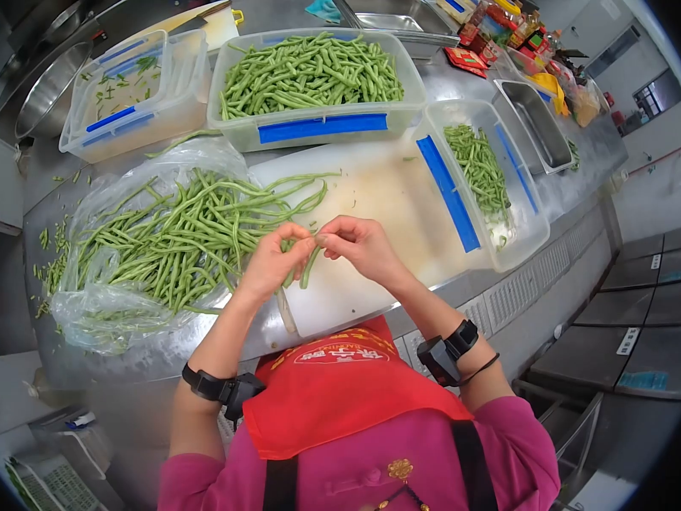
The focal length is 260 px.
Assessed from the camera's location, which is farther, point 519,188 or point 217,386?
point 519,188

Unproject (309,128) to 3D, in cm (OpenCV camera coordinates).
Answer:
(-5.4, -22.6, 42.6)

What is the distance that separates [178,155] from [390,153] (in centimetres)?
43.9

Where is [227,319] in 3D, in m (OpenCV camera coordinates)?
(-0.137, 0.080, 0.294)

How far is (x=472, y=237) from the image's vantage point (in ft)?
1.463

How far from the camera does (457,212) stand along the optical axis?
45.8cm

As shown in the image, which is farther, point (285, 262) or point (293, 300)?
point (293, 300)

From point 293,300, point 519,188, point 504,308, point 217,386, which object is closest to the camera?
point 217,386

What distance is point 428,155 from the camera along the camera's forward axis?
18.09 inches

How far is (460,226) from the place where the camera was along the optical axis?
1.501 ft

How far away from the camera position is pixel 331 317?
0.476 metres

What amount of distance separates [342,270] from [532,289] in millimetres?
1794

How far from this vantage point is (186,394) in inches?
10.33

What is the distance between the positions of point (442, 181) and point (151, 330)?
654 millimetres

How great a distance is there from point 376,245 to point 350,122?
256 millimetres

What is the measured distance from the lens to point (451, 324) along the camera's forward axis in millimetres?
324

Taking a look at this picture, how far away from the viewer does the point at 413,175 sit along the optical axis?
535 millimetres

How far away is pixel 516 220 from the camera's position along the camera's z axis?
0.561 m

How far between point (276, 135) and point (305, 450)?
460 millimetres

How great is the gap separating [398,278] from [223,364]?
248 millimetres

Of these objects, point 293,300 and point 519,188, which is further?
point 519,188

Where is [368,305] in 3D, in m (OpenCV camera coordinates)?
(0.054, 0.095, 0.495)

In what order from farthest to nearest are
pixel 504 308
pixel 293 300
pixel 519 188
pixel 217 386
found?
pixel 504 308 > pixel 519 188 > pixel 293 300 > pixel 217 386
